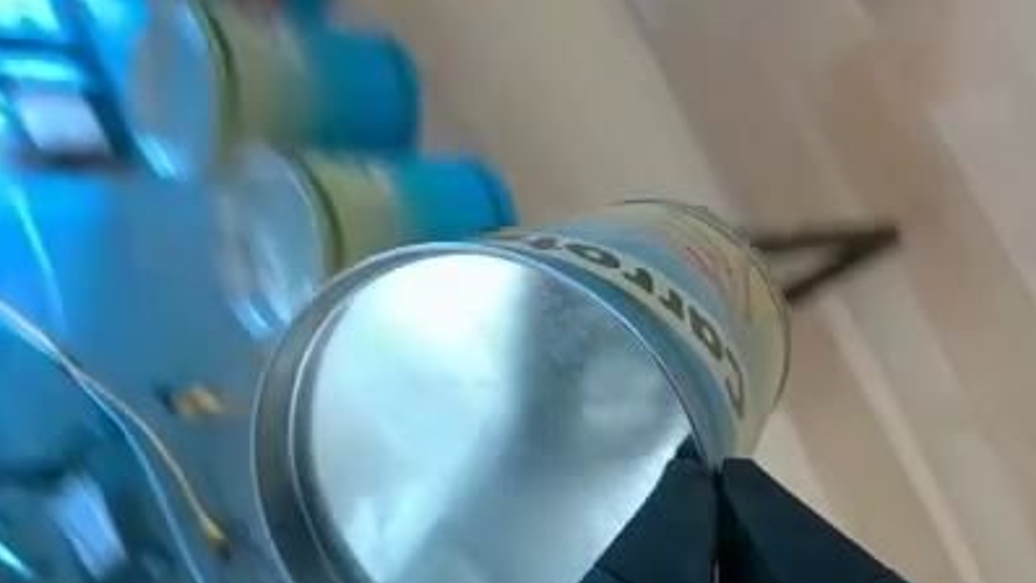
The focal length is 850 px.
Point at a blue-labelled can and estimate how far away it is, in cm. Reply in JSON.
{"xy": [256, 76], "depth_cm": 32.1}
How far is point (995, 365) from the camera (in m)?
0.397
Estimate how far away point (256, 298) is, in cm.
31.5
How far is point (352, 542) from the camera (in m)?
0.127
